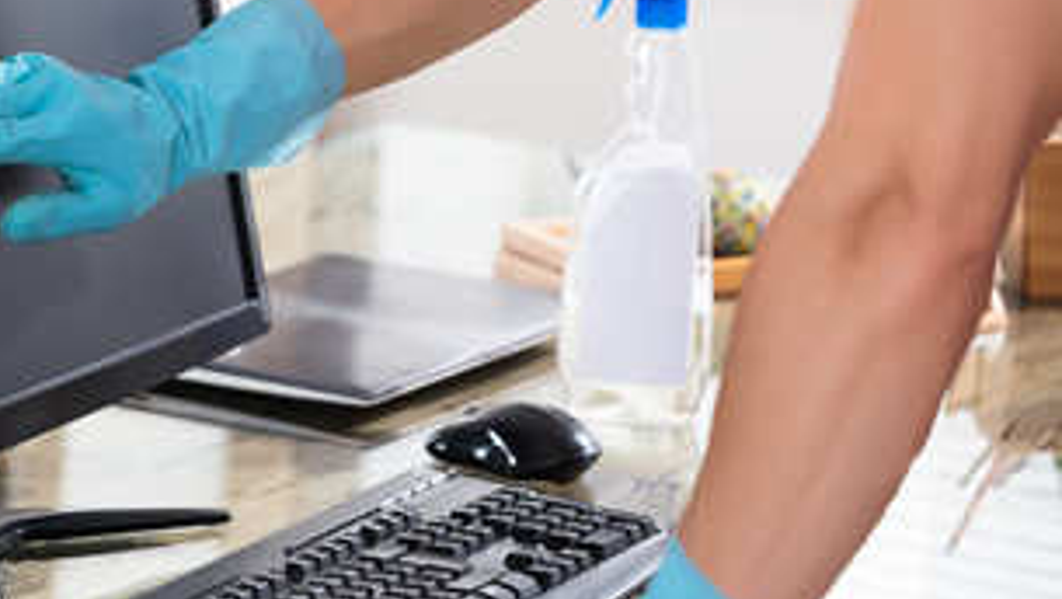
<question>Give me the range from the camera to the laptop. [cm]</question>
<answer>220 centimetres.</answer>
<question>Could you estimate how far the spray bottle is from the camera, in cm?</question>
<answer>206 centimetres.</answer>
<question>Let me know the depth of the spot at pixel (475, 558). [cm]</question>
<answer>176 centimetres.</answer>
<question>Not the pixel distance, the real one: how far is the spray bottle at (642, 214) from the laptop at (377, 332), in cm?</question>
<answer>22 centimetres.</answer>
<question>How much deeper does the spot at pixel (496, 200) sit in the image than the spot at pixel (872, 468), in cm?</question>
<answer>115 centimetres.</answer>
